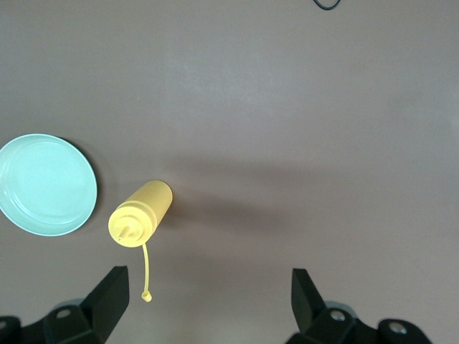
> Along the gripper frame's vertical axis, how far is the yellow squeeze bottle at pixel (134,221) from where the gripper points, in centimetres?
Down 3.2 centimetres.
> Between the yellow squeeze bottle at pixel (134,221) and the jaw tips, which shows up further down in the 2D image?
The jaw tips.
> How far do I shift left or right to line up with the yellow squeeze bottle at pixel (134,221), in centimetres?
Left 12.0 centimetres.
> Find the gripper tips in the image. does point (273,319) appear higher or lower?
Lower.
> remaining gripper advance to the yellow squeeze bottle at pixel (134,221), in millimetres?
216 millimetres.
